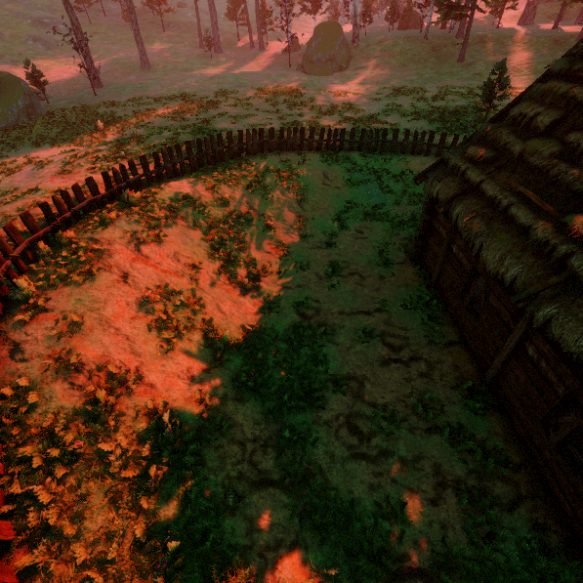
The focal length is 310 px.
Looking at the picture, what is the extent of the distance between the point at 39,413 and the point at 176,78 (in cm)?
4663

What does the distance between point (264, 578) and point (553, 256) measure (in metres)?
8.08

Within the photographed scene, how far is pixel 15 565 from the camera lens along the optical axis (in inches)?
176

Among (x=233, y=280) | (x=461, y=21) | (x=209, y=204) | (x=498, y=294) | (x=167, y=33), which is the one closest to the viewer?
(x=498, y=294)

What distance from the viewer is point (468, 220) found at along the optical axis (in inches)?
336

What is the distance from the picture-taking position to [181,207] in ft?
39.9

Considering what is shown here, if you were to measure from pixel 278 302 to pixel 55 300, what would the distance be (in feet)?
21.5

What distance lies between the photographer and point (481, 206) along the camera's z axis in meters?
8.43

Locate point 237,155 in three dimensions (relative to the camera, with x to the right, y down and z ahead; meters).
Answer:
(-2.84, -7.14, 16.38)

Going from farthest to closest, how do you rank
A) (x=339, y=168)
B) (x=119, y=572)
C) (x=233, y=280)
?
1. (x=339, y=168)
2. (x=233, y=280)
3. (x=119, y=572)

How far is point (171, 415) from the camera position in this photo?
695 cm

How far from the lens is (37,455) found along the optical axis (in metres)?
5.46

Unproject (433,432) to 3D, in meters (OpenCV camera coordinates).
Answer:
(3.44, 3.43, 7.70)

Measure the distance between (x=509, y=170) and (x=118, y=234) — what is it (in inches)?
449

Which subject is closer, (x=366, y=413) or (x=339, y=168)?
(x=366, y=413)

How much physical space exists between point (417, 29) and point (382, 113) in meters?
37.2

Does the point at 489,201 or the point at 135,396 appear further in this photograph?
the point at 489,201

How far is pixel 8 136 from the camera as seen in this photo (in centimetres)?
2333

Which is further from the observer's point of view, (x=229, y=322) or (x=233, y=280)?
(x=233, y=280)

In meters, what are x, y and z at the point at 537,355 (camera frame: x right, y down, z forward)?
(5.31, 1.39, 6.89)

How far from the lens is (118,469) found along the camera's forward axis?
5.73 meters

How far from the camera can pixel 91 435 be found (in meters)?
5.97

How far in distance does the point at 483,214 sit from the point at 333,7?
86258 mm
